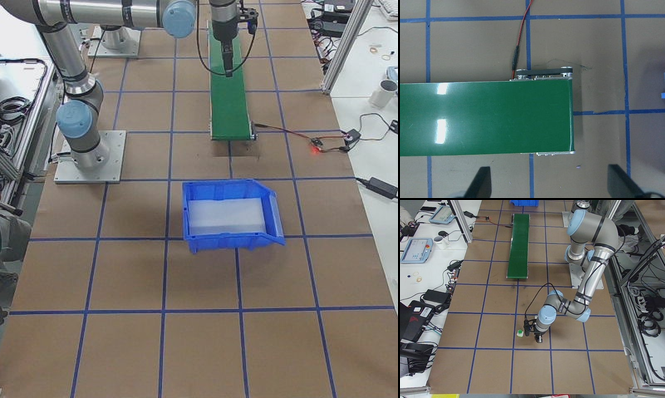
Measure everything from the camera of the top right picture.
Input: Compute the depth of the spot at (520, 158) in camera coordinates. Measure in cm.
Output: 46.4 cm from the camera.
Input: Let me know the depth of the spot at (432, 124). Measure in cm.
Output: 39.4 cm or so.
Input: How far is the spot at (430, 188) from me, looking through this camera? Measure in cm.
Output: Estimated at 45.6 cm.
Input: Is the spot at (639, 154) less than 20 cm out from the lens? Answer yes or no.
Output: no
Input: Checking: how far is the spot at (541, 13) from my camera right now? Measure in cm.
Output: About 47.1 cm from the camera.
